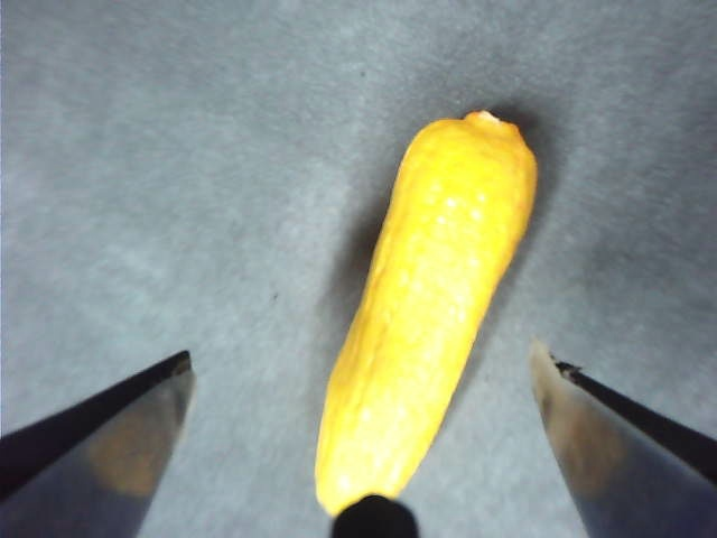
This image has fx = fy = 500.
Input: How much must you move, and which ways, to put your fingers on the corn at column 431, row 302?
Output: 17 mm right, 15 mm up, 7 mm forward.
